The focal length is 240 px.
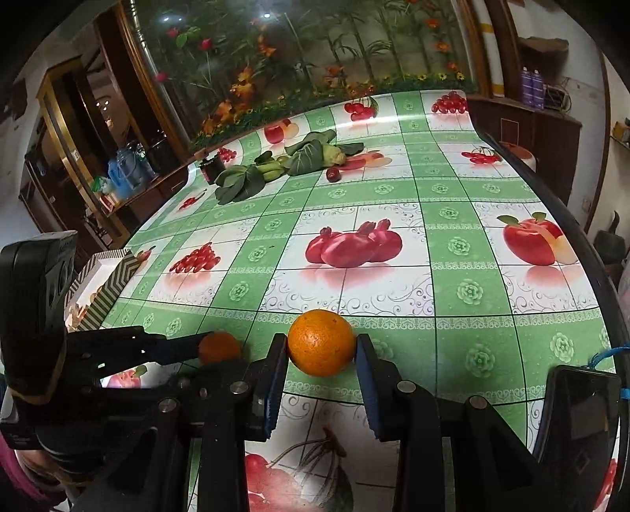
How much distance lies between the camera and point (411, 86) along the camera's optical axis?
33.93 inches

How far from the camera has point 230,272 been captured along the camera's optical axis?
9.70 inches

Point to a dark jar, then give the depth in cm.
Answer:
[213,168], 50.0 cm

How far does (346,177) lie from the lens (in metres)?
0.320

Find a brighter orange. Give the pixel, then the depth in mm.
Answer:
[321, 347], 109 mm

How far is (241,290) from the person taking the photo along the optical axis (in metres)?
0.222

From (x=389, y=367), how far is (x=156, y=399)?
111 mm

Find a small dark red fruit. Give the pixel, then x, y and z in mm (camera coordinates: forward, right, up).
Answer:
(333,174), at (314, 23, 146)

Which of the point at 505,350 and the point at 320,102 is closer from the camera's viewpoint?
the point at 505,350

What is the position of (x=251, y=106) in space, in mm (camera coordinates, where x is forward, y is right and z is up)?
(1075, -365, 976)

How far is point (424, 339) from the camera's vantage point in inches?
5.52

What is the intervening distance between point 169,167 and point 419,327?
1.712 metres

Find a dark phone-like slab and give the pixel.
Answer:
[579,425]

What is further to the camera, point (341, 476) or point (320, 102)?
point (320, 102)

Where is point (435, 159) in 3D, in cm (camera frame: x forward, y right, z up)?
(30.0, 17.7, 18.1)

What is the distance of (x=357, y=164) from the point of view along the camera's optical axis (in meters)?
0.345

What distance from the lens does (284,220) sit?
28.5 cm

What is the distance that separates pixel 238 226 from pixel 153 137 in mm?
1671

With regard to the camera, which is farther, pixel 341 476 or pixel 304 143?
pixel 304 143

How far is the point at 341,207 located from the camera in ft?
0.882

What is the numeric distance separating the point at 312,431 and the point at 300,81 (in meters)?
1.419
